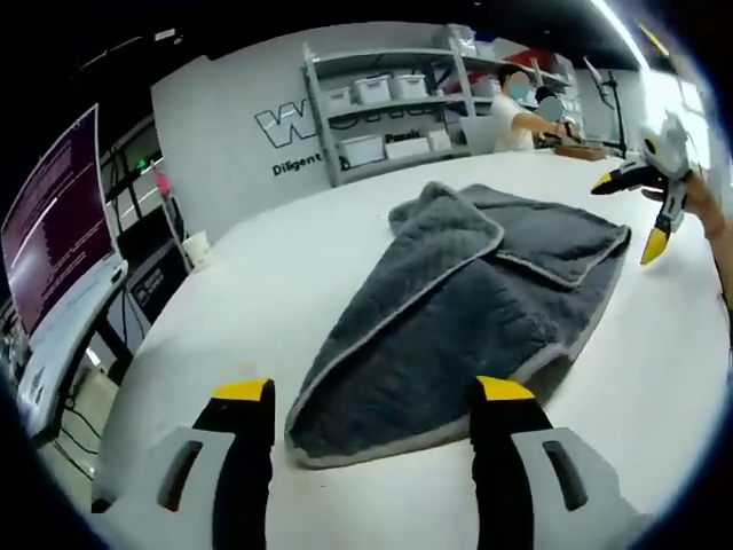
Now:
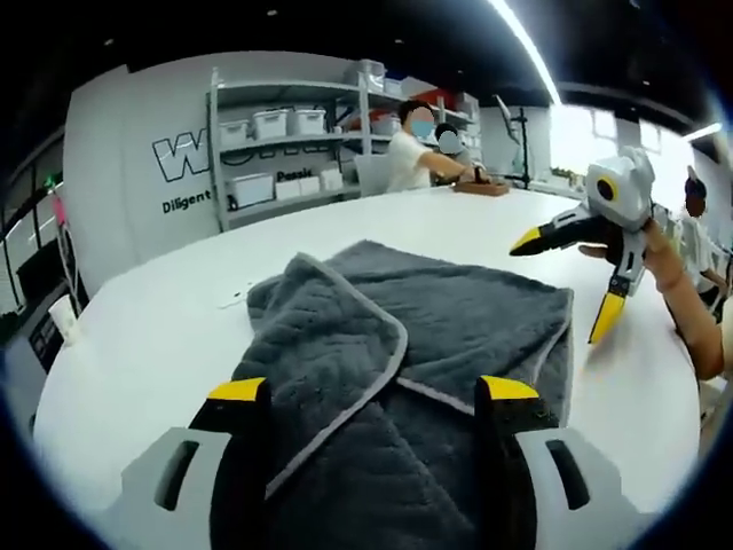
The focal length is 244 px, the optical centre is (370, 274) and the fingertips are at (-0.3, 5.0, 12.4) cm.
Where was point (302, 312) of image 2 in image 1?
[436, 213]
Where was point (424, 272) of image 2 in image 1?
[520, 204]
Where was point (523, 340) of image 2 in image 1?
[582, 244]
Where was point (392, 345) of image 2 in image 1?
[493, 235]
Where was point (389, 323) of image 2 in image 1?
[492, 224]
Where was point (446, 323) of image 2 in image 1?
[531, 231]
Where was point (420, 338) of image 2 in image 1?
[512, 237]
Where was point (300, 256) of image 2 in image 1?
[433, 182]
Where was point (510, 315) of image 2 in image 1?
[577, 233]
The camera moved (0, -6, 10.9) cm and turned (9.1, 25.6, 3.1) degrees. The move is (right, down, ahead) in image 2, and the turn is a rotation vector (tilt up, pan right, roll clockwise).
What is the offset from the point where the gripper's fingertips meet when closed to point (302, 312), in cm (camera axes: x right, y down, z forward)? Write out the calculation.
In image 1: (436, 213)
Lens distortion: too large to triangulate
Depth ~ 19.3 cm
Right of the camera ~ -5.6 cm
Down from the camera ~ 3.1 cm
Offset = (right, down, depth) - fingertips = (-5.6, 3.1, 19.3) - (-0.3, 5.0, 12.4) = (-5.3, -1.9, 6.9) cm
Between the fingers? no
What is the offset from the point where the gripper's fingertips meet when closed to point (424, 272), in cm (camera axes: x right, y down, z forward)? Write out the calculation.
In image 1: (520, 204)
Lens distortion: too large to triangulate
Depth ~ 30.9 cm
Right of the camera = (x - centre x) * depth / focal length = (424 - 370) * 30.9 / 244 = 6.8 cm
Down from the camera = (y - centre y) * depth / focal length = (272 - 274) * 30.9 / 244 = -0.3 cm
Offset = (right, down, depth) - fingertips = (6.8, -0.3, 30.9) - (-0.3, 5.0, 12.4) = (7.1, -5.3, 18.5) cm
Between the fingers? no
